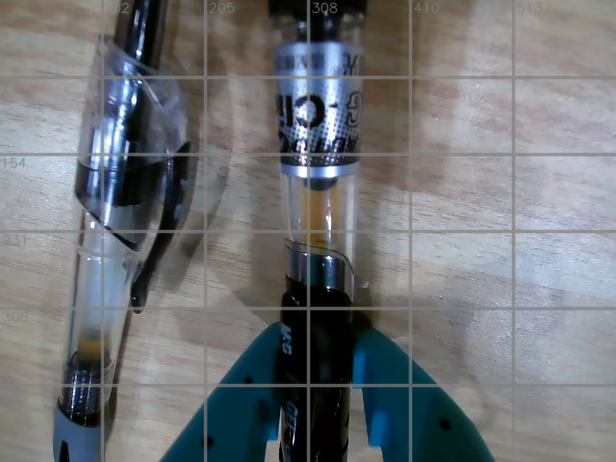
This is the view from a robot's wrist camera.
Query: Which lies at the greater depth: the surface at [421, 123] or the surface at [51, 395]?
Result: the surface at [51, 395]
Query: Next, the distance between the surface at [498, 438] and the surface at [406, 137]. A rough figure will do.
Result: 143 mm
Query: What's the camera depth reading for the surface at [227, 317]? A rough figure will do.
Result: 141 mm
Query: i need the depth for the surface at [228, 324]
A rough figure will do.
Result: 143 mm
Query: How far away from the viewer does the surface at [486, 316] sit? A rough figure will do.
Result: 132 mm
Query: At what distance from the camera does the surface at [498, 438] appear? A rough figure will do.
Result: 153 mm
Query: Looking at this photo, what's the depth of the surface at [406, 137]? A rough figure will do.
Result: 108 mm
